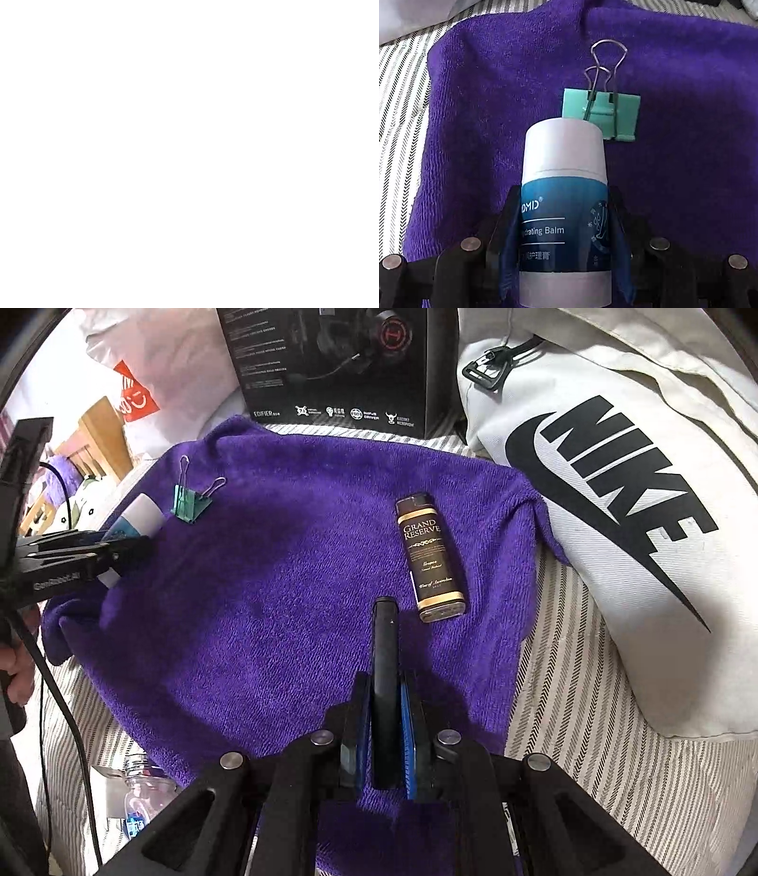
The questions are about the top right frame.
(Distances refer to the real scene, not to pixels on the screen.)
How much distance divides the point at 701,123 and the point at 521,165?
0.380ft

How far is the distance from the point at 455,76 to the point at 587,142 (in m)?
0.08

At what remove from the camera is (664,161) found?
0.15 m

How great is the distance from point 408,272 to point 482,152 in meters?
0.08

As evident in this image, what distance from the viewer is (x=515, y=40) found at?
142mm

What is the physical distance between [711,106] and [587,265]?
139 millimetres

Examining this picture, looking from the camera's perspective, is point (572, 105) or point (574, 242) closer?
point (574, 242)

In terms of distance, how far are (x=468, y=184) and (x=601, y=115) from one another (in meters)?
0.08

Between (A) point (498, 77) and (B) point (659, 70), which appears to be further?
(B) point (659, 70)

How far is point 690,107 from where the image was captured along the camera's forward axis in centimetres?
16.3

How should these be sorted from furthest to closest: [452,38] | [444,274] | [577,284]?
[452,38], [577,284], [444,274]

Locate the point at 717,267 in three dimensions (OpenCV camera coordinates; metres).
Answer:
(0.047, 0.038, 0.071)

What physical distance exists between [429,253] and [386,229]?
0.206ft

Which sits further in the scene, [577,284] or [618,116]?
[618,116]

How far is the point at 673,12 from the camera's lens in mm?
211

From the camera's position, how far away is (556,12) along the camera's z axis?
0.460 ft

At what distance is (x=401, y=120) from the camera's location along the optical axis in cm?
15.4

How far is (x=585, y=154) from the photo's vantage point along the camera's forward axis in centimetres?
10.3

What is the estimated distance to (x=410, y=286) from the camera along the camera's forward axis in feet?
0.21

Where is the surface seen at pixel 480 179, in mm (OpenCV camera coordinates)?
(-44, 14, 128)

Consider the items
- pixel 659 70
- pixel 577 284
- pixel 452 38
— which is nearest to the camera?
pixel 577 284

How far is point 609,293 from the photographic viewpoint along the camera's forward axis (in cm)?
9.2

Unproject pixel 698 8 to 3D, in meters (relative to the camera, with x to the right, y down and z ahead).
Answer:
(0.135, -0.145, 0.219)
